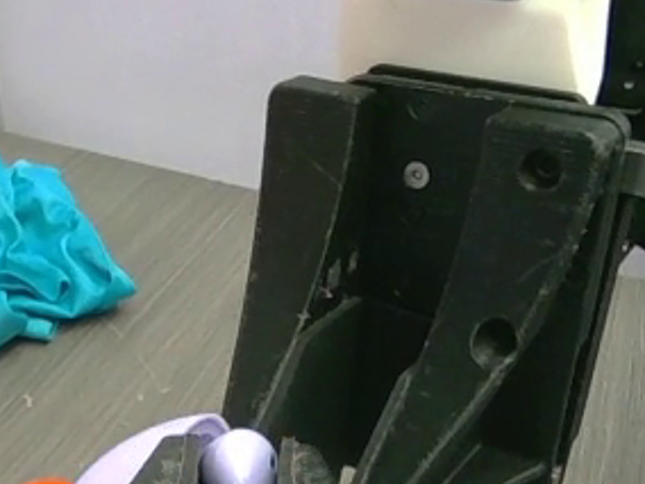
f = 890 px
Along the viewing direction, how far away is point (x=162, y=362)? A rough figure will do.
Answer: About 23 in.
distance the lilac earbud at (x=244, y=476) and point (x=71, y=373)
A rough figure will do.
Answer: About 19 in.
Is it the case that point (x=348, y=303) lies farther from the camera than the lilac earbud at (x=244, y=476)?
Answer: Yes.
How far away does point (x=205, y=339) sit from the point where this was shot? A rough figure will do.
Answer: About 24 in.
what depth is point (x=64, y=405) at
A rough figure will do.
Answer: About 22 in.
Could you figure out which of point (x=71, y=373) and point (x=141, y=148) is farther away?
Answer: Point (x=141, y=148).
